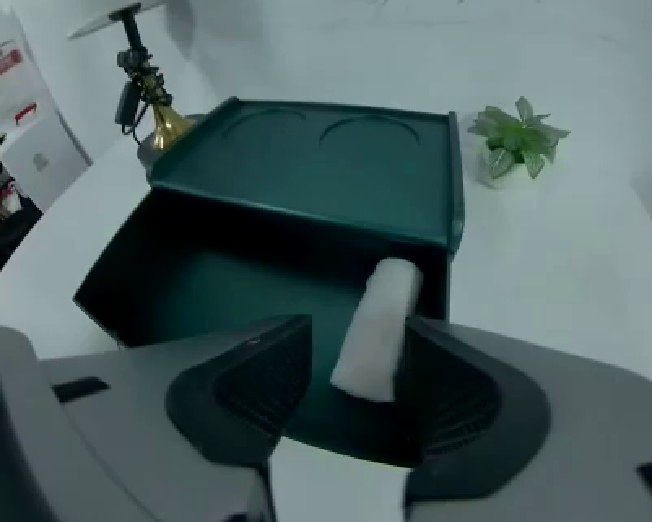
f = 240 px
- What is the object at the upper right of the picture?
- It is a small leafy green plant in a pale pot.
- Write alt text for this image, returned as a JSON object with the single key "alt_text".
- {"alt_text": "Gripper jaws over an open dark green box holding a white roll, on a white table with a small plant nearby"}
- What depth does the camera see the surface at (534, 64) at? Answer in centimeters. Reply in plain English.
- Roughly 13.6 centimeters.
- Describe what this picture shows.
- A two-fingered gripper reaches toward a rolled white cloth-like object in an open dark green drawer or box on a white table, with a small potted plant and a brass-coloured lamp-like stand behind it.
- Estimate depth: the worktop at (578, 270). Answer in centimeters. Reply in plain English.
- Roughly 17.6 centimeters.
- Estimate how far the worktop at (578, 270) lies from the surface at (579, 158) in the physical scene. Answer in centimeters. Reply in plain English.
- Around 14.4 centimeters, point to point.
